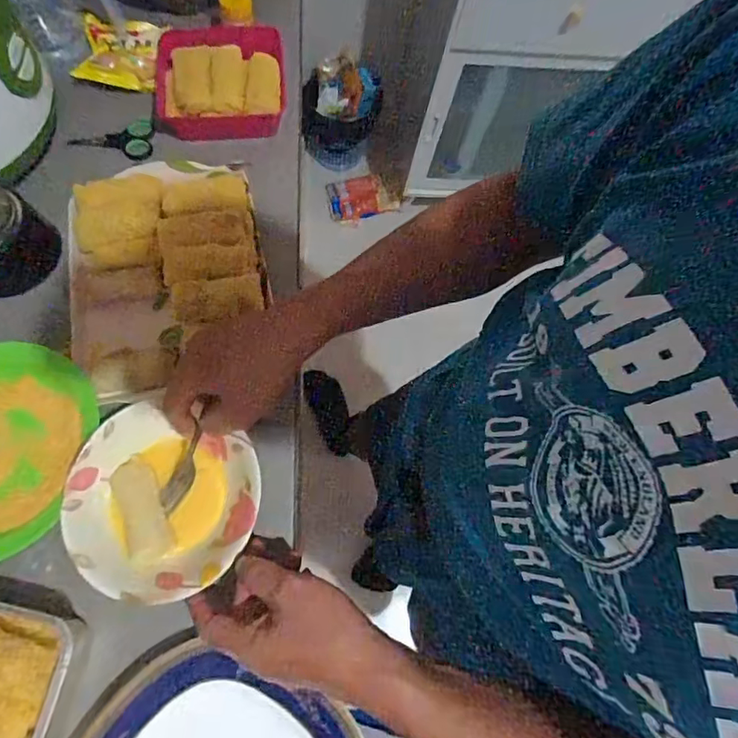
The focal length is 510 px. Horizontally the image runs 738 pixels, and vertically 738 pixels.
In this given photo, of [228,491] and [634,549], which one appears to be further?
[228,491]

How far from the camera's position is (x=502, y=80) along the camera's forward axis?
3.640 feet

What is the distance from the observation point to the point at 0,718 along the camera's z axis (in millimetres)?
390

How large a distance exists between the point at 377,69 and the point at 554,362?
130.1 centimetres

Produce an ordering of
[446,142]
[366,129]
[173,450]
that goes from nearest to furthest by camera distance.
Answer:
[173,450] < [446,142] < [366,129]

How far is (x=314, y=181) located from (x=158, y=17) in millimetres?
871

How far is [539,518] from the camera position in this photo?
0.29m

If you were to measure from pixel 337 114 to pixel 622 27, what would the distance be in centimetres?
75.2

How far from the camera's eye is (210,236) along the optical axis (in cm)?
50.6

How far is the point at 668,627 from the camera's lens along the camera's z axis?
0.23 metres

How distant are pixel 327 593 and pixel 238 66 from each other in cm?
61.3

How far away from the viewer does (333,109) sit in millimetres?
1424

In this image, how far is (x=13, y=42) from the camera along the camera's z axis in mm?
462

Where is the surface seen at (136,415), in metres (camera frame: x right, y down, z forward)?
(-0.224, 0.042, 0.486)

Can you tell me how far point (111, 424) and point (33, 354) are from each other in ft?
0.42

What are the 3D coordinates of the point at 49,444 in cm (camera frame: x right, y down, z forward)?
(-31.6, 7.3, 49.7)

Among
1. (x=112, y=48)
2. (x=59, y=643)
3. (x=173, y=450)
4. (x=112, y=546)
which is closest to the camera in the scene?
(x=59, y=643)

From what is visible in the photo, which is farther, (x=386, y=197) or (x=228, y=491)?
(x=386, y=197)

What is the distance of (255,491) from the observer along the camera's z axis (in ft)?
1.54

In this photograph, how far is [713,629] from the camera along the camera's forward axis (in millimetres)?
213

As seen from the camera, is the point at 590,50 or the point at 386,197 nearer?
the point at 590,50

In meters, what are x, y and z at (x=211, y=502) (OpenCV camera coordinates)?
(-0.153, 0.125, 0.505)

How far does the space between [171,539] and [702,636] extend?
1.335 ft
